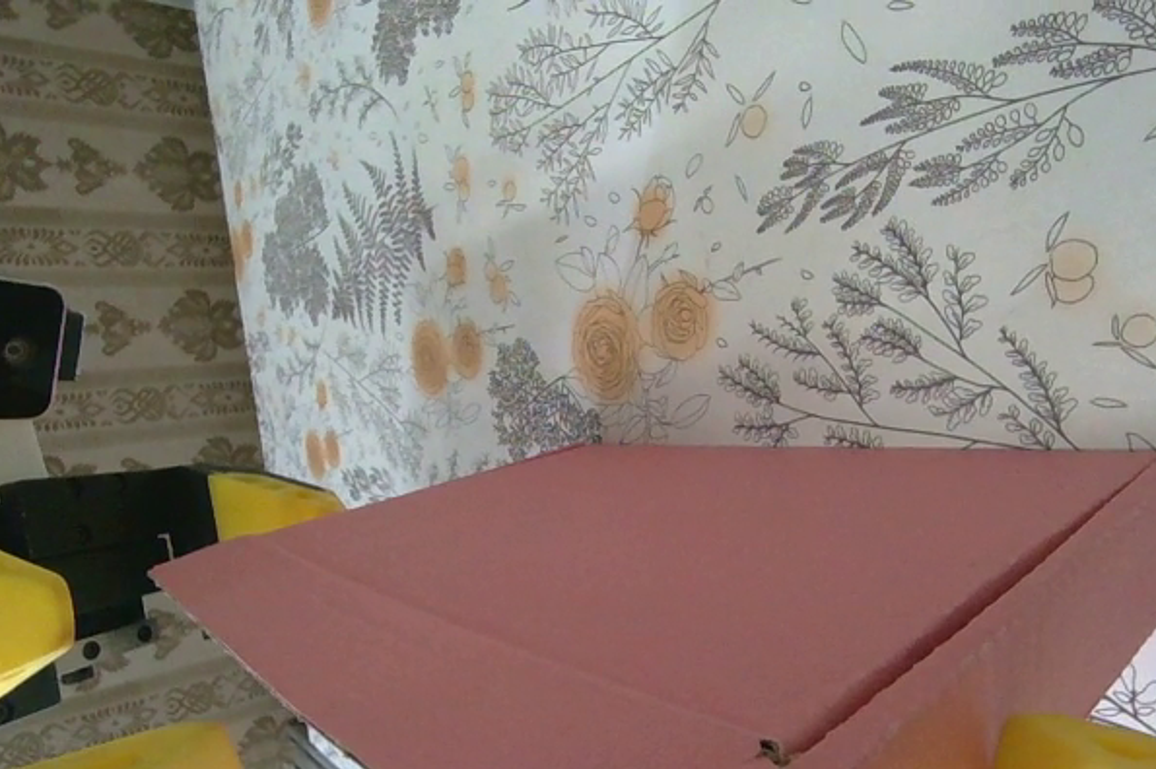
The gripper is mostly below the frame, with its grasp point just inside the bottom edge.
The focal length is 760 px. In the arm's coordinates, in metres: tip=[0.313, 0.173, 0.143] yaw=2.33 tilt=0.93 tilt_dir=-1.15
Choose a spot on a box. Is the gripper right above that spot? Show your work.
Box: at (640, 620)
Going straight down, the gripper lands at: (1058, 555)
Gap right in the picture ≈ -0.012 m
Gap up in the picture ≈ 0.010 m, after correcting for the viewing angle (in raw pixels, the point is below the landing spot)
Picture right, in the arm's axes = (cos(yaw), sin(yaw)) = (cos(2.33), sin(2.33)) = (-0.688, 0.725)
Picture up, in the arm's axes = (-sin(yaw), cos(yaw)) = (-0.725, -0.688)
Move = gap right × picture right + gap up × picture up = -0.012 × (-0.688, 0.725) + 0.010 × (-0.725, -0.688) = (0.001, -0.016) m
New position = tip + move = (0.313, 0.173) + (0.001, -0.016) = (0.314, 0.157) m
Length of the move = √(0.001² + (-0.016)²) = 0.016 m
Lined up (within 0.02 m)? 0.016 < 0.02, so yes
